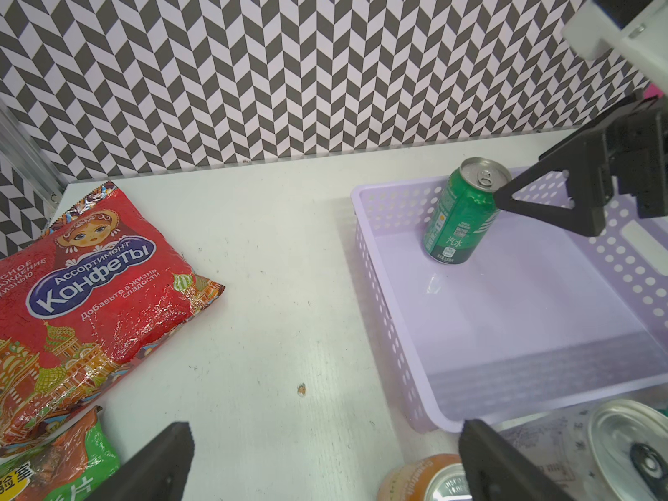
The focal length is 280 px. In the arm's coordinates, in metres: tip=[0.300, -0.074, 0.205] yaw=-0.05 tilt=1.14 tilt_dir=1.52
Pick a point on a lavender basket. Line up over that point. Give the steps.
Lavender basket: at (551, 324)
Where the gripper would land: (312, 476)
Offset right in the image ≈ 0.281 m
Offset up in the image ≈ 0.139 m
Image right, in the arm's axes = (cos(yaw), sin(yaw)) = (cos(-0.05), sin(-0.05)) = (0.999, -0.050)
Image up, in the arm's axes = (-sin(yaw), cos(yaw)) = (0.050, 0.999)
Move = offset right × image right + offset up × image up = 0.281 × (0.999, -0.050) + 0.139 × (0.050, 0.999) = (0.288, 0.125) m
New position = tip + move = (0.300, -0.074) + (0.288, 0.125) = (0.588, 0.051) m
Distance to move = √(0.288² + 0.125²) = 0.314 m
Lined up before moving (within 0.02 m)? 0.314 ≥ 0.02, so no
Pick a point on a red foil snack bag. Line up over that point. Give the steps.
Red foil snack bag: at (61, 315)
Where the gripper would land: (312, 476)
Offset right in the image ≈ -0.263 m
Offset up in the image ≈ 0.125 m
Image right, in the arm's axes = (cos(yaw), sin(yaw)) = (cos(-0.05), sin(-0.05)) = (0.999, -0.050)
Image up, in the arm's axes = (-sin(yaw), cos(yaw)) = (0.050, 0.999)
Move = offset right × image right + offset up × image up = -0.263 × (0.999, -0.050) + 0.125 × (0.050, 0.999) = (-0.256, 0.138) m
New position = tip + move = (0.300, -0.074) + (-0.256, 0.138) = (0.044, 0.064) m
Distance to move = √((-0.256)² + 0.138²) = 0.291 m
Lined up before moving (within 0.02 m)? 0.291 ≥ 0.02, so no
